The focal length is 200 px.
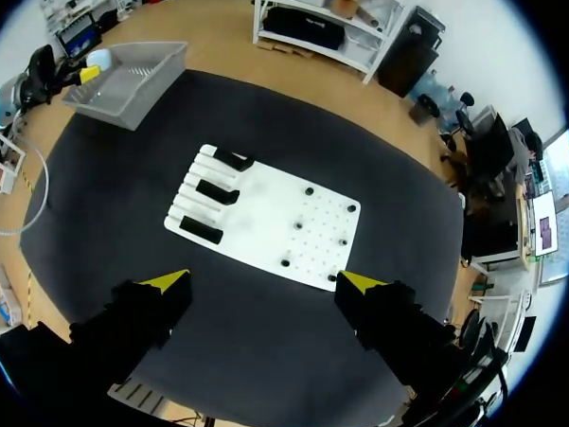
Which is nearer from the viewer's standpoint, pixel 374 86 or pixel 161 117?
pixel 161 117

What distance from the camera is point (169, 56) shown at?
26.8 centimetres

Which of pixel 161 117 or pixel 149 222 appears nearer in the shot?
pixel 149 222

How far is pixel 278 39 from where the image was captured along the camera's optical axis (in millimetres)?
1317

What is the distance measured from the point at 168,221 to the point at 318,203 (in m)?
0.246

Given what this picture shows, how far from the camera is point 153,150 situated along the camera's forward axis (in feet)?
0.994

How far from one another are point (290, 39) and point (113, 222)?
192.8 cm

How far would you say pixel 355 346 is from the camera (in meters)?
0.290

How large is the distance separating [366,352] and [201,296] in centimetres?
31.6

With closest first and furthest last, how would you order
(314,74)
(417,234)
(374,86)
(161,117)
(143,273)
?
(143,273), (161,117), (417,234), (314,74), (374,86)

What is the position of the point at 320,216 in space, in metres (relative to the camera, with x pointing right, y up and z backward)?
(0.058, -0.005, -0.323)

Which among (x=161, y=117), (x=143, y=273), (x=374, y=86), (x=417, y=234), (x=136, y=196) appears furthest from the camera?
(x=374, y=86)

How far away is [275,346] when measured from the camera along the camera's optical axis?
0.888 feet

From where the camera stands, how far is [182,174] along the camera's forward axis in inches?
11.96

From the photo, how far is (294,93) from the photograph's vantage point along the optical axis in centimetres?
131.5

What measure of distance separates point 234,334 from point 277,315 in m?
0.076

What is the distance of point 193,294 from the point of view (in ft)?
0.879

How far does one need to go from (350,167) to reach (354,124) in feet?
0.374

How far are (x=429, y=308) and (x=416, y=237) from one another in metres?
0.177

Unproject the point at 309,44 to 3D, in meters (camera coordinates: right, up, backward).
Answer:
(0.251, 1.496, -1.311)

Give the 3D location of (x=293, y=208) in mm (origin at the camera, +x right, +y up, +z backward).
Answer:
(13, 7, -318)

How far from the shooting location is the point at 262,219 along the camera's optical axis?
1.004ft

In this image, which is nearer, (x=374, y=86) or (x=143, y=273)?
(x=143, y=273)
